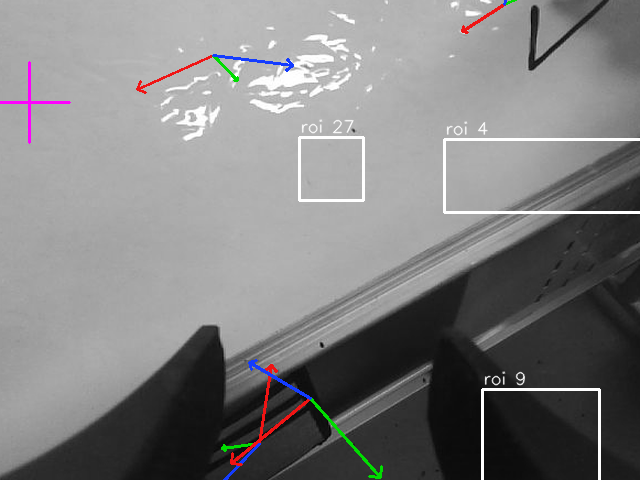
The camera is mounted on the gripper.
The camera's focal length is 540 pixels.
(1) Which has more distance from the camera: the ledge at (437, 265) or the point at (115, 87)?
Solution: The ledge at (437, 265).
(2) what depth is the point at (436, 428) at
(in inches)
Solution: Approximately 4.3 inches.
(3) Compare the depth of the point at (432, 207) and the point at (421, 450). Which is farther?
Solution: The point at (421, 450).
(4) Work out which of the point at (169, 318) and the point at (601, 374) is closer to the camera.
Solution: The point at (169, 318).
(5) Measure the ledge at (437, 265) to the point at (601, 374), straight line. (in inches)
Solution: Approximately 38.0 inches.
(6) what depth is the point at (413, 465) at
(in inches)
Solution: Approximately 39.8 inches.
